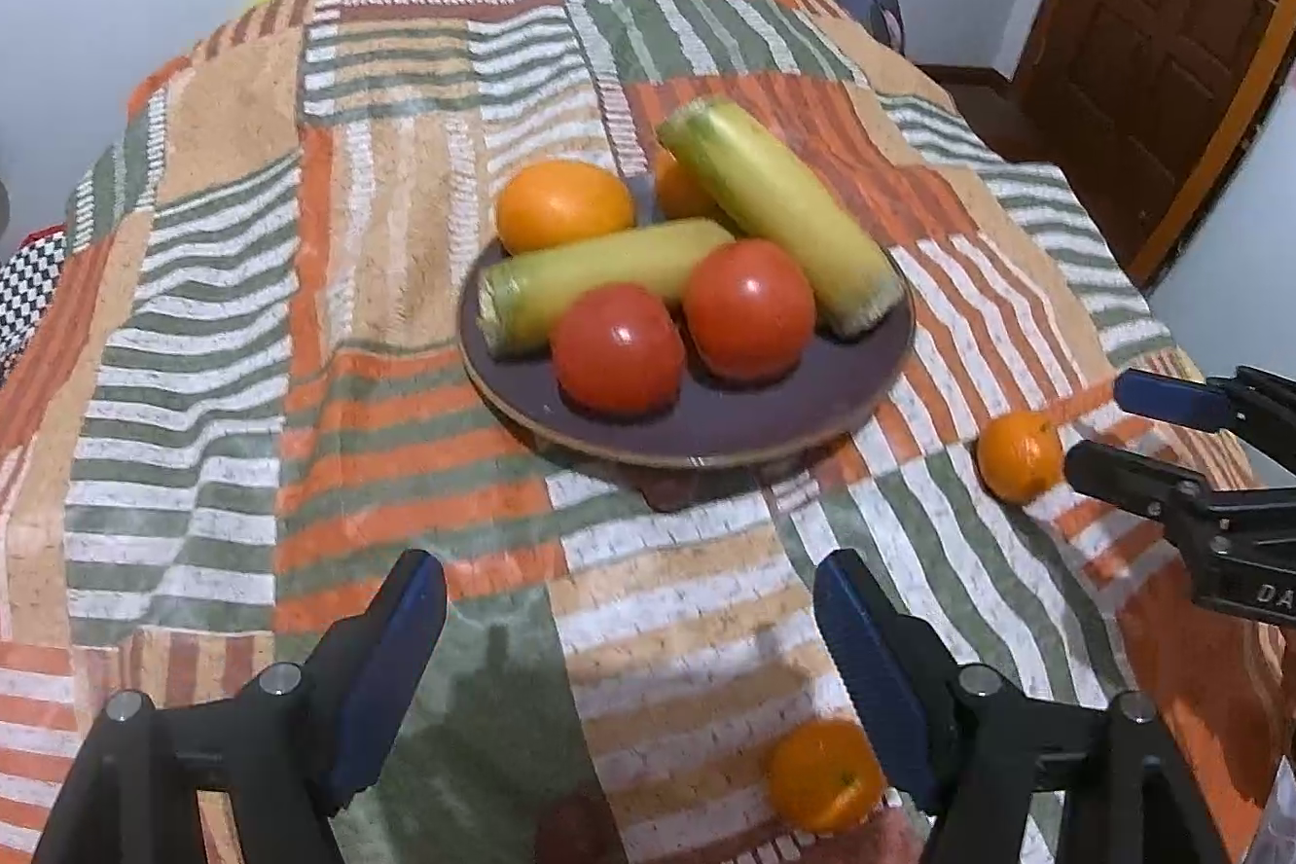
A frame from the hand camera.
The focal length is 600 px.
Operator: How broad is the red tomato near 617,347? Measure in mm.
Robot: 43
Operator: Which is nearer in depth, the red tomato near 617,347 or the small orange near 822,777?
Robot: small orange
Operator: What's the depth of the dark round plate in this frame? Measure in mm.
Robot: 211
